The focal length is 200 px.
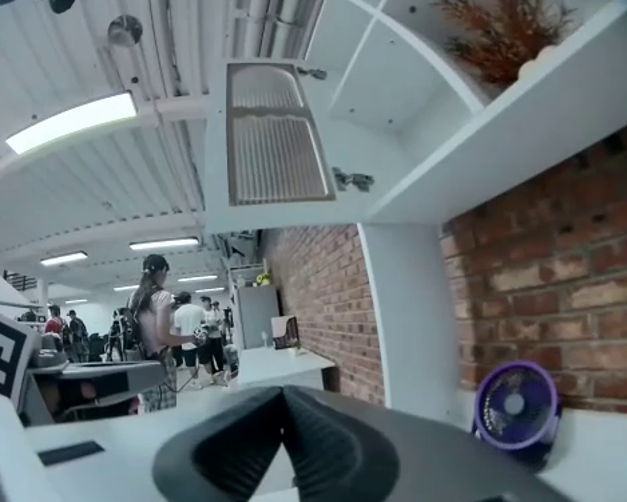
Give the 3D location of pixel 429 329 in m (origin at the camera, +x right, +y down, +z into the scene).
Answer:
(0.263, 0.165, 0.402)

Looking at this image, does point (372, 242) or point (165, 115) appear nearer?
point (372, 242)

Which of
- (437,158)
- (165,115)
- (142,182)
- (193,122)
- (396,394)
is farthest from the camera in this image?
(142,182)

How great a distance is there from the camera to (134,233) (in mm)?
2559

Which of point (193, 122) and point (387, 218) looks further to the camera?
point (193, 122)

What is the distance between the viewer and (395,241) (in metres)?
0.44

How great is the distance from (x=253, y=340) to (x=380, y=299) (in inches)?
88.69

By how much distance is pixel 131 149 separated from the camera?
4.922ft

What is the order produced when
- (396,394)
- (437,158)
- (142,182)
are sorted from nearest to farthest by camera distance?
(437,158)
(396,394)
(142,182)

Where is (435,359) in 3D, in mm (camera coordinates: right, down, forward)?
(282, 230, 385)

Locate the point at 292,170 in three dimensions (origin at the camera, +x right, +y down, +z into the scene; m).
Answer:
(-0.041, -0.167, 0.412)

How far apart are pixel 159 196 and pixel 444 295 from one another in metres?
3.17

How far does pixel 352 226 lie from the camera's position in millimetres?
998

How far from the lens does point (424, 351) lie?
1.247ft

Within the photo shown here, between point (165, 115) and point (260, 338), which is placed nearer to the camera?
point (165, 115)

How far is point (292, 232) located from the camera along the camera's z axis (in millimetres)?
1928

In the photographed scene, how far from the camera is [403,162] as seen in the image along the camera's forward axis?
1.752ft

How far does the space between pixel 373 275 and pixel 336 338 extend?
0.93m

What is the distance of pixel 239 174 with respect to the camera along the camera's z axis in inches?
14.78

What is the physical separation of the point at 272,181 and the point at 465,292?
552mm

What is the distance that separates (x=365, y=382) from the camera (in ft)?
2.88

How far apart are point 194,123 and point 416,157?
6.534ft

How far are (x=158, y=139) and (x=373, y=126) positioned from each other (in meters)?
2.09
